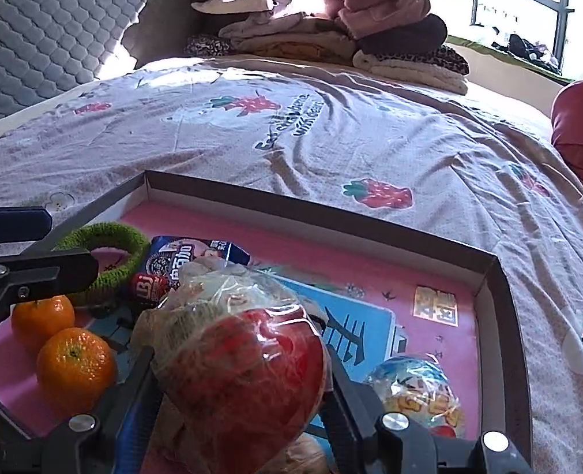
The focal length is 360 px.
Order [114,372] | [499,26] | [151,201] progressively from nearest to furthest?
[114,372]
[151,201]
[499,26]

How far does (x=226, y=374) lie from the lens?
0.084 m

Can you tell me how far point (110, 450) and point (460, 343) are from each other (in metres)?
0.201

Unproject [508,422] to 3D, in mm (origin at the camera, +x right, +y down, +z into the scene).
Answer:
(114, 88, 135)

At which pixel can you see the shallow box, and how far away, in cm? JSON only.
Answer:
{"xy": [497, 298], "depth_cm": 21.0}

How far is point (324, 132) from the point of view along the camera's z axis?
1.532 feet

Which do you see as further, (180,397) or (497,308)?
(497,308)

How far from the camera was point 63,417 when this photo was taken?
0.130m

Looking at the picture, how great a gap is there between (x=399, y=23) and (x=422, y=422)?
113.3 centimetres

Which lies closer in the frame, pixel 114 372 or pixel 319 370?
pixel 319 370

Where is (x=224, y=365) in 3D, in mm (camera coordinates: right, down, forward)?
(-17, 33, 85)

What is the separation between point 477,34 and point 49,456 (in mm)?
3210

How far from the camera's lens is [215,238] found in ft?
0.869

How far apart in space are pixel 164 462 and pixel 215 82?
2.207 ft

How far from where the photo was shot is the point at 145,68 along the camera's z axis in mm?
788

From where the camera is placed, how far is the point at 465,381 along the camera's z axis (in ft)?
0.571

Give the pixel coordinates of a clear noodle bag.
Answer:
[244, 379]

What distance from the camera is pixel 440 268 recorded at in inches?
9.73

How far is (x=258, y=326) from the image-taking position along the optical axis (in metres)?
0.094
